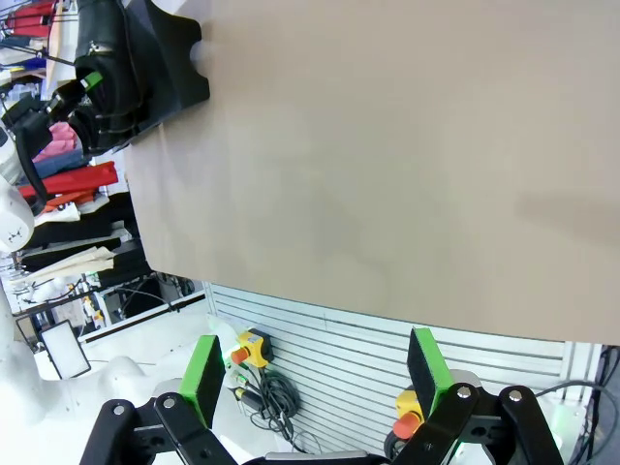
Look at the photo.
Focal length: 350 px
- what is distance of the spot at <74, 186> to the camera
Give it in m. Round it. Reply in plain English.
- From the viewpoint of this photo, the spot at <74, 186> is 1.60 meters away.
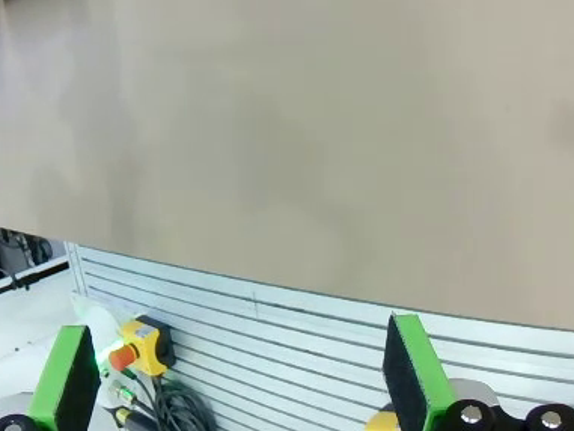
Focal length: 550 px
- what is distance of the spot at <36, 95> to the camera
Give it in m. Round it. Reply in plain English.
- From the viewpoint of this photo, the spot at <36, 95> is 0.68 meters away.
